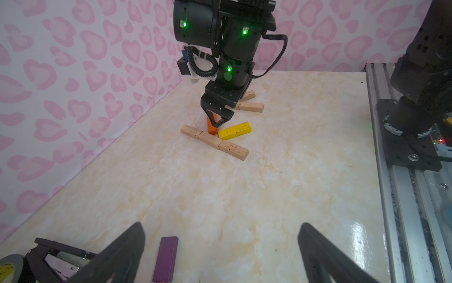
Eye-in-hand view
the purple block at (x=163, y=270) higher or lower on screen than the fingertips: Lower.
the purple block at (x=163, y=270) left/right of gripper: Left.
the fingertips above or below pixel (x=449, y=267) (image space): Above.
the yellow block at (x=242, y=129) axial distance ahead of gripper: 341 millimetres.
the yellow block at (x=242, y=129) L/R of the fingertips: Right.
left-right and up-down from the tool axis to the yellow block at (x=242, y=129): Right 60 millimetres and down 83 millimetres.
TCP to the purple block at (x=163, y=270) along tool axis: 79 millimetres.
